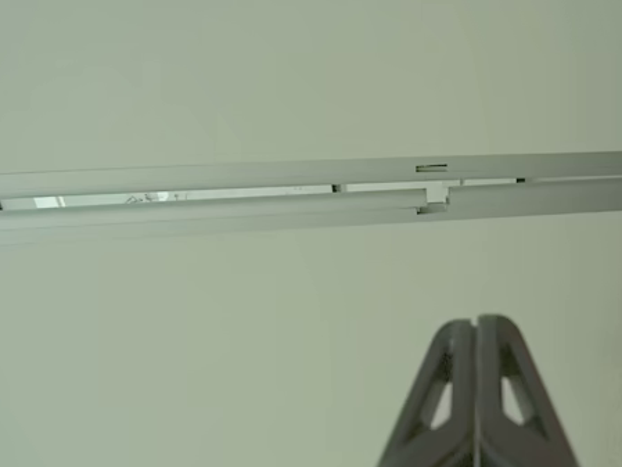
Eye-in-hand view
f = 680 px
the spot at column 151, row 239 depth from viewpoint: 830 mm
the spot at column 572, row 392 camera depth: 871 mm
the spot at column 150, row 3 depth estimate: 732 mm
